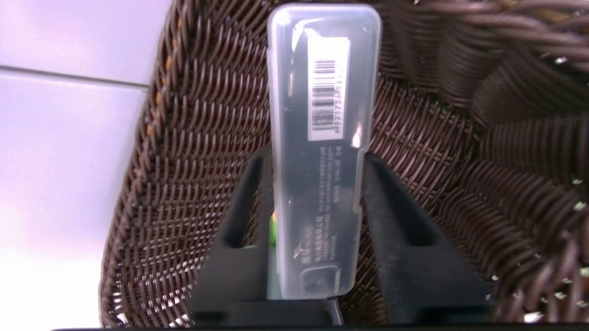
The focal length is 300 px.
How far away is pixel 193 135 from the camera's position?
18.9 cm

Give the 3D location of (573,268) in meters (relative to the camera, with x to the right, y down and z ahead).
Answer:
(0.083, 0.030, 0.087)

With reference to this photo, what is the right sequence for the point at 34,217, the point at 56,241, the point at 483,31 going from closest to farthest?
1. the point at 483,31
2. the point at 34,217
3. the point at 56,241

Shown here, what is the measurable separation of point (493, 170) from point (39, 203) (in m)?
0.248

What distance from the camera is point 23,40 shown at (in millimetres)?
121

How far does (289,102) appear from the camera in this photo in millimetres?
123

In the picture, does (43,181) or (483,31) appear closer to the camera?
(483,31)

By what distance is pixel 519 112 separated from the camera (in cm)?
12.0

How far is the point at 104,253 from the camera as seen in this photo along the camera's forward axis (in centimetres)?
21.4

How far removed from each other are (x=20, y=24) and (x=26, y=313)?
8.70 inches

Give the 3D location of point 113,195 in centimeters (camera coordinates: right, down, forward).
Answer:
(-12.2, 1.9, 20.0)

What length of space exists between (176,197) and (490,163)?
19.7cm

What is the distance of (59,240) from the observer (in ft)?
0.642

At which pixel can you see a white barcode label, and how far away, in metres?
(328, 90), 0.122 metres

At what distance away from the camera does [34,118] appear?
0.460 feet

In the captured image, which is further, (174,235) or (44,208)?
(174,235)

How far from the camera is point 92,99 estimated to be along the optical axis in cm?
15.2

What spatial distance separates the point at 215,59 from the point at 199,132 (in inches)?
1.87
